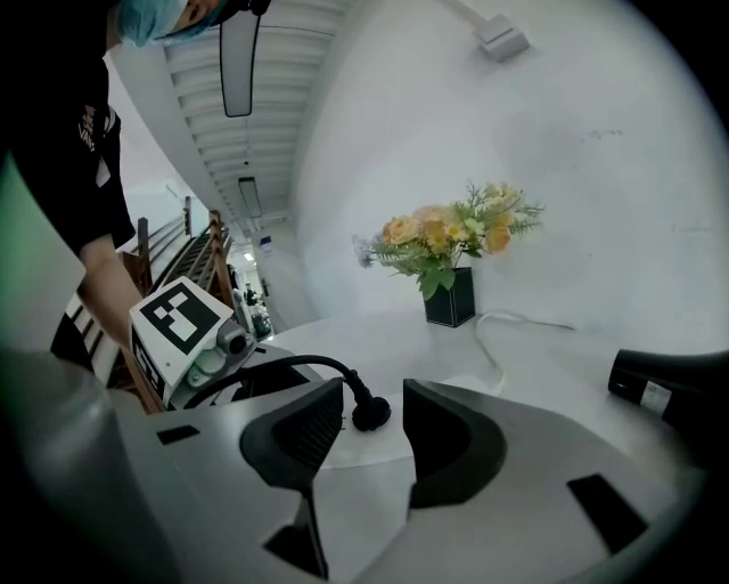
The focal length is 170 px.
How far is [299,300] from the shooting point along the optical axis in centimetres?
251.6

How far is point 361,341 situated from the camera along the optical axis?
1.345 ft

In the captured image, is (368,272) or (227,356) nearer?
(227,356)

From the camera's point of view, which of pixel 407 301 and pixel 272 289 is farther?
pixel 272 289

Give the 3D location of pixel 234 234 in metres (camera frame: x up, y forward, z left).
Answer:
(1.078, 2.634, 2.446)

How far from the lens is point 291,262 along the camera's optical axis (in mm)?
2496

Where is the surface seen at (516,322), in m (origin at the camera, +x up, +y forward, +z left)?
(-0.061, 0.288, -0.311)

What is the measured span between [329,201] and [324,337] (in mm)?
914

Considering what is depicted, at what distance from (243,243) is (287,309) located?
64.93 inches

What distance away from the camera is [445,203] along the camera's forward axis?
0.38 m

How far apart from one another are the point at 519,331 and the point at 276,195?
10.566 feet

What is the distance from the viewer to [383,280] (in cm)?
73.1

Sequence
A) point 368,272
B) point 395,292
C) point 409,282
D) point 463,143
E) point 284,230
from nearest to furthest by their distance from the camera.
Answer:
point 463,143 → point 409,282 → point 395,292 → point 368,272 → point 284,230

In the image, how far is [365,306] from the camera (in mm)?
947

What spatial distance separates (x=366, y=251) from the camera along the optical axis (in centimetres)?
38.2

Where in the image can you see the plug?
[369, 411]

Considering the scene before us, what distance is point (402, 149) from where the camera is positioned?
0.44 m

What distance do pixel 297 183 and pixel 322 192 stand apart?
3.162 ft
